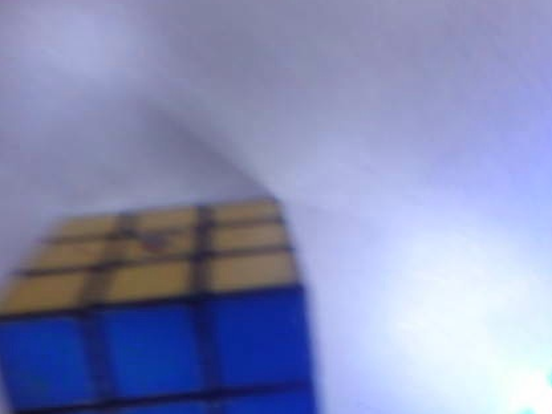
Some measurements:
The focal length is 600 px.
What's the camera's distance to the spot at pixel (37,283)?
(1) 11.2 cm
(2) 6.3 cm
(1) 11.2 cm
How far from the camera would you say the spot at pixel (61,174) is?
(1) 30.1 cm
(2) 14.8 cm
(2) 14.8 cm
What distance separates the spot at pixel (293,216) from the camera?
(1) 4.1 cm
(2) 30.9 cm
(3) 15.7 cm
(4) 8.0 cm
(3) 15.7 cm
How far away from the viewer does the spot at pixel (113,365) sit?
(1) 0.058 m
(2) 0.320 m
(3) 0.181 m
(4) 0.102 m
(4) 0.102 m
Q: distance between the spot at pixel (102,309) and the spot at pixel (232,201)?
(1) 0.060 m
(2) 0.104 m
(1) 0.060 m
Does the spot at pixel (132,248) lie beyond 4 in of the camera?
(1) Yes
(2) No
(1) Yes
